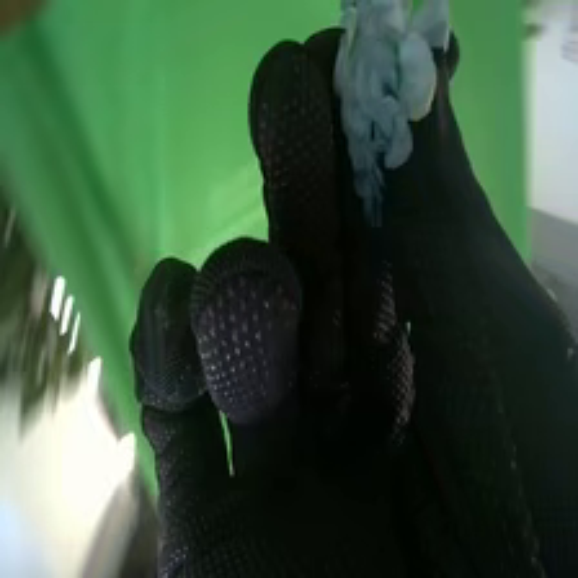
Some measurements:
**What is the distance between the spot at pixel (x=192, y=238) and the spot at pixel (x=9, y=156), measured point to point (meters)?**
~0.619 meters.

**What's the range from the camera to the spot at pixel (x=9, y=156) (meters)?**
~1.003 meters.

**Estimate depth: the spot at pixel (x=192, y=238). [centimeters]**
~117.8 centimeters.

